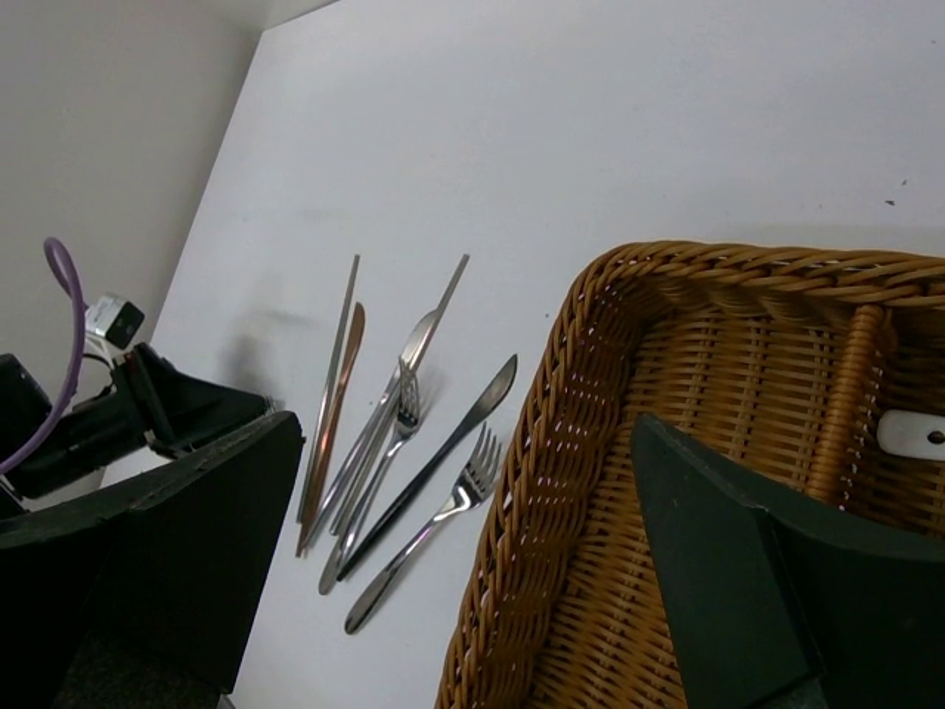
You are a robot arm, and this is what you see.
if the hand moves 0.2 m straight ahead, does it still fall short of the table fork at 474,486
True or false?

False

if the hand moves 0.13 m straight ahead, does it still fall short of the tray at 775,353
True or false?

False

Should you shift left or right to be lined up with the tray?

To line up with the tray, the gripper must shift right.

